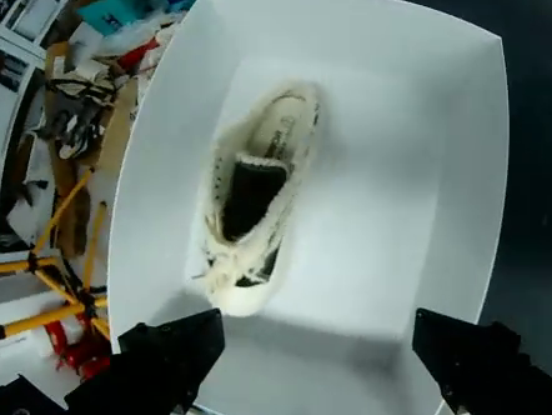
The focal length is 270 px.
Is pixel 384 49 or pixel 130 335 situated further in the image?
pixel 384 49

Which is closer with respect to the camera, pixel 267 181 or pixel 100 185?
pixel 267 181

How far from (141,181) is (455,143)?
32.9 cm

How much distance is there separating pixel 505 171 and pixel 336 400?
25.2 centimetres

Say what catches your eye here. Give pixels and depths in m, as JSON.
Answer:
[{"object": "white box floor", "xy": [396, 204], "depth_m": 0.277}, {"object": "shoe", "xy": [252, 196], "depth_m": 0.241}]

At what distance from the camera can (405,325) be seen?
0.264 meters

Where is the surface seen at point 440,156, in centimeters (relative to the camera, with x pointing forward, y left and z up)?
(26.8, -19.3, 6.4)

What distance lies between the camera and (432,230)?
0.866ft

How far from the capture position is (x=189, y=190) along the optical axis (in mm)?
308

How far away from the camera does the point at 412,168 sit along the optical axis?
10.82 inches

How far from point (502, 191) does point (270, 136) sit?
0.745 feet

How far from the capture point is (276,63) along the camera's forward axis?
1.043ft

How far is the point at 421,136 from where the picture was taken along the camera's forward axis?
0.899 feet

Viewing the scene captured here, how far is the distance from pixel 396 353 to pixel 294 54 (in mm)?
389

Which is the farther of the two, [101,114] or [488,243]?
[101,114]

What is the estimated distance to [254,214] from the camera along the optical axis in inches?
9.43

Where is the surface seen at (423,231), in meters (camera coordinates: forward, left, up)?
(0.268, -0.168, -0.027)

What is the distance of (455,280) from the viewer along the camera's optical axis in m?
0.181
